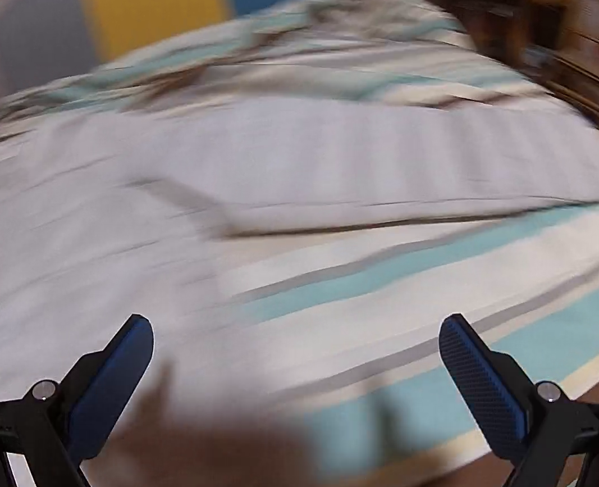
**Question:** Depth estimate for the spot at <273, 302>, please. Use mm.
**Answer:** The spot at <273, 302> sits about 218mm away.

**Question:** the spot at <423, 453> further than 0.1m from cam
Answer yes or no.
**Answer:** Yes

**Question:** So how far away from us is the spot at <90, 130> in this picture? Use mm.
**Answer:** Depth: 362mm.

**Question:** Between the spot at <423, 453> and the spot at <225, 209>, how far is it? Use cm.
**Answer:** Straight line: 21.1cm.

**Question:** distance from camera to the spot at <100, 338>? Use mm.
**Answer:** Close to 188mm.

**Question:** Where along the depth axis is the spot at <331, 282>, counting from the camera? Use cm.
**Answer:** 22.5cm, roughly.

